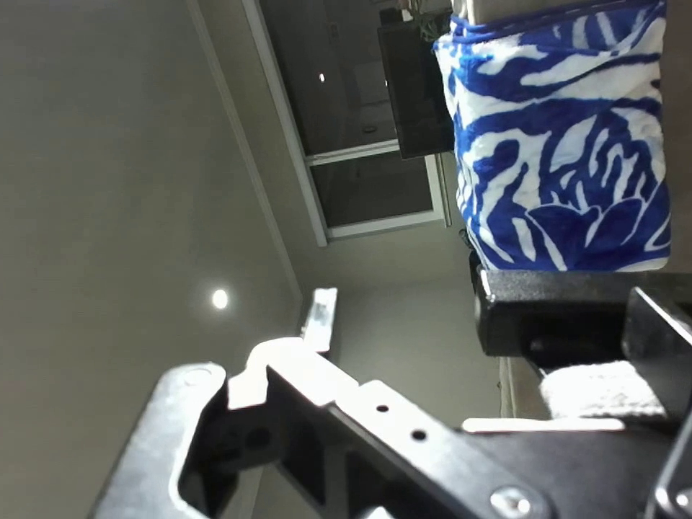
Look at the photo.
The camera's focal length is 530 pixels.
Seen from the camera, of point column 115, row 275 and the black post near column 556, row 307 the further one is point column 115, row 275.
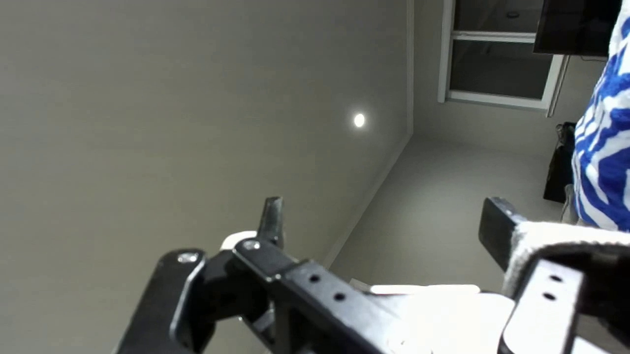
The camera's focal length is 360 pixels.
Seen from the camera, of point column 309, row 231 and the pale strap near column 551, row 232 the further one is point column 309, row 231.
